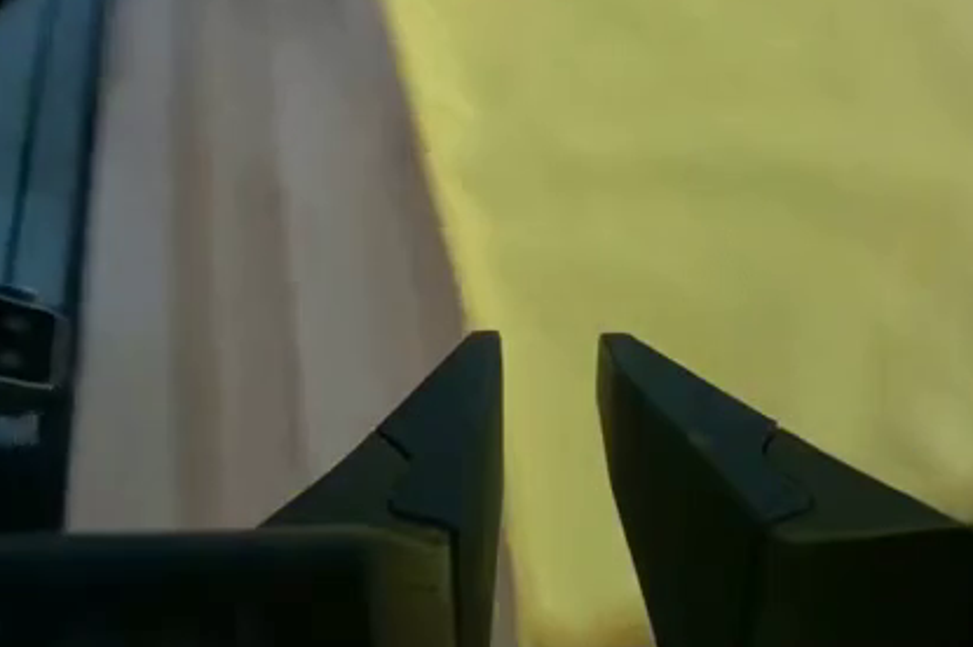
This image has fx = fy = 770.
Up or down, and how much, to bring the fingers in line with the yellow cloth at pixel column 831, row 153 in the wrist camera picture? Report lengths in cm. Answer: Up: 0.3 cm
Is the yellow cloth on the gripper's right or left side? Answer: Right
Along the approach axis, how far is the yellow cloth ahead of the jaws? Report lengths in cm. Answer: 10.9 cm
